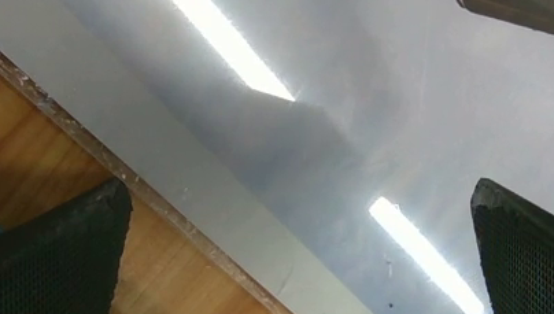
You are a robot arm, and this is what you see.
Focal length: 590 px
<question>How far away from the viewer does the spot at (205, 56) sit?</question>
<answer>Around 150 millimetres.</answer>
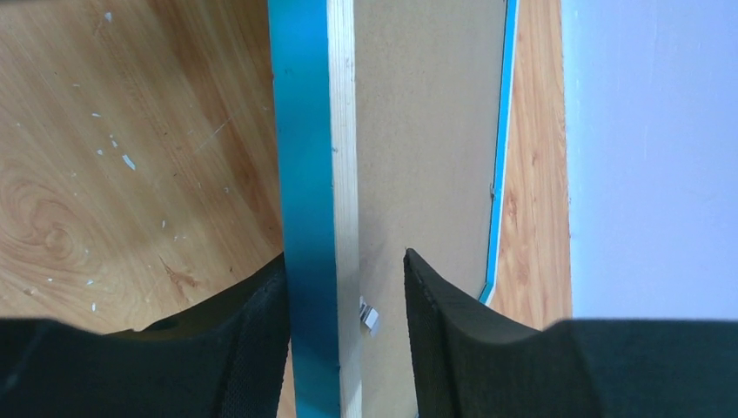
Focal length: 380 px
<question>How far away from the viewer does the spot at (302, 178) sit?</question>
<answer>Around 105 millimetres.</answer>
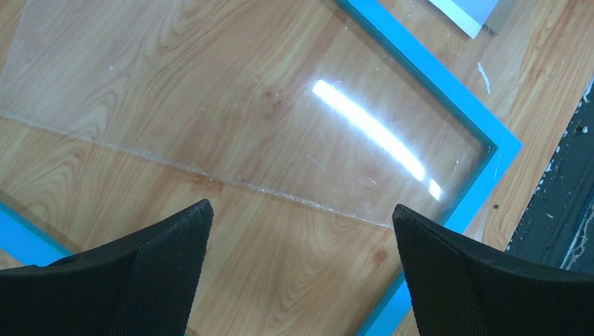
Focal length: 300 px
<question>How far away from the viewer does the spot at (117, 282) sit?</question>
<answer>Around 76 millimetres.</answer>
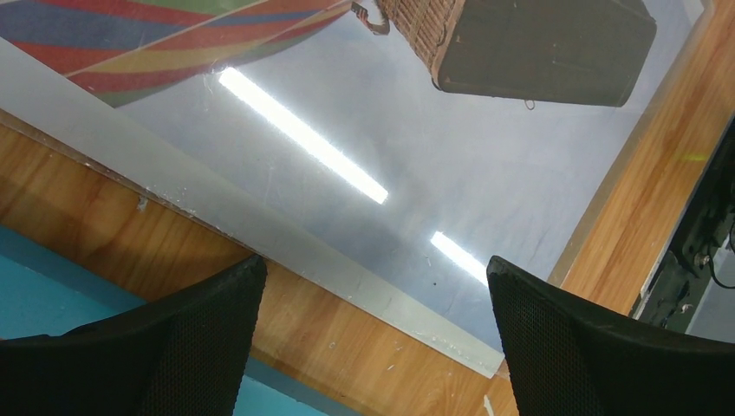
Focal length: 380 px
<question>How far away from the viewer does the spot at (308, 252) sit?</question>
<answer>Around 158 millimetres.</answer>
